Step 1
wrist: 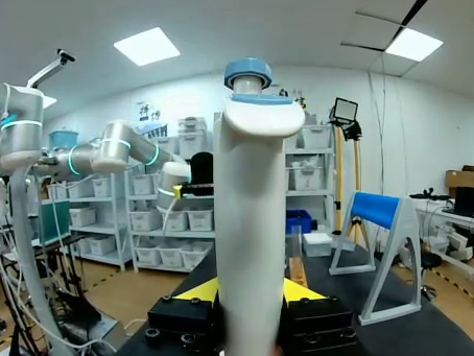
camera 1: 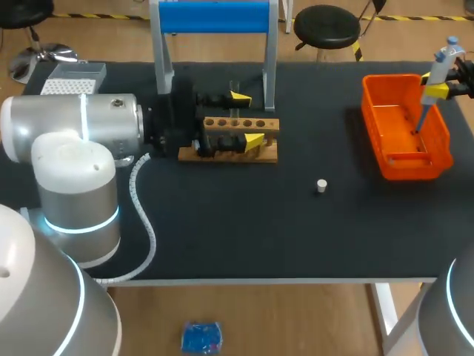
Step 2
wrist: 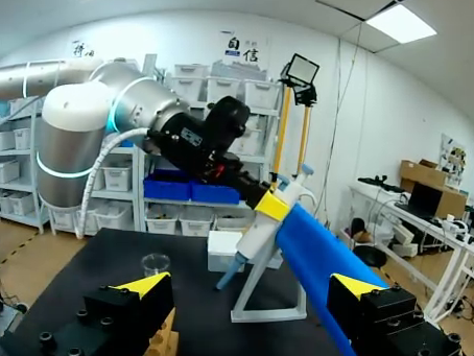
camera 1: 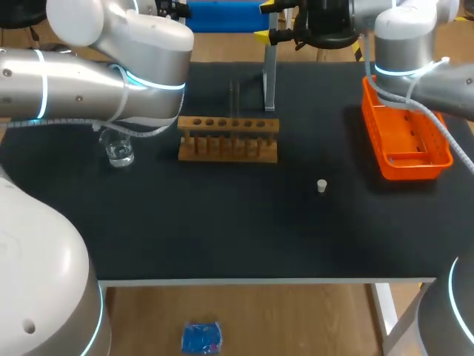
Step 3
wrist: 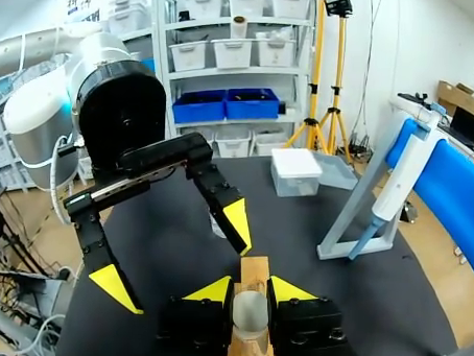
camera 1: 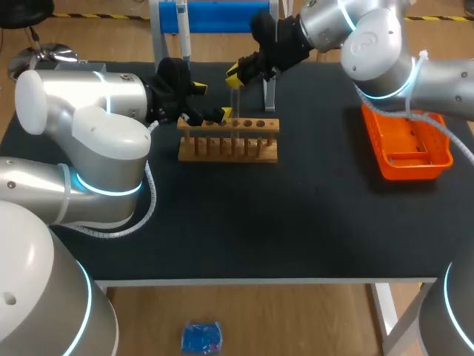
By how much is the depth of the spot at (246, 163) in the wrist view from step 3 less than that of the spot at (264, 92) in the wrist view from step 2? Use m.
1.11
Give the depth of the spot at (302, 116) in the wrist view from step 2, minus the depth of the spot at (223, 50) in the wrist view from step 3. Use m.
0.93
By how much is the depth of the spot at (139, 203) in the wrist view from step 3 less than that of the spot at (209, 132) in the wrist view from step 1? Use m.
2.21
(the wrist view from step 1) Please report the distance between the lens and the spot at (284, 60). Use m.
2.57
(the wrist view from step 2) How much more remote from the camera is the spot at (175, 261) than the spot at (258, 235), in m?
0.30
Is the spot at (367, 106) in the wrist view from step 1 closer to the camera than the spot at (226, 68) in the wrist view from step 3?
no
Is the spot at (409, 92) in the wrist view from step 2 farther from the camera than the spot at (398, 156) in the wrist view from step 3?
yes
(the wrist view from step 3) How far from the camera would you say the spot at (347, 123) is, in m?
2.29
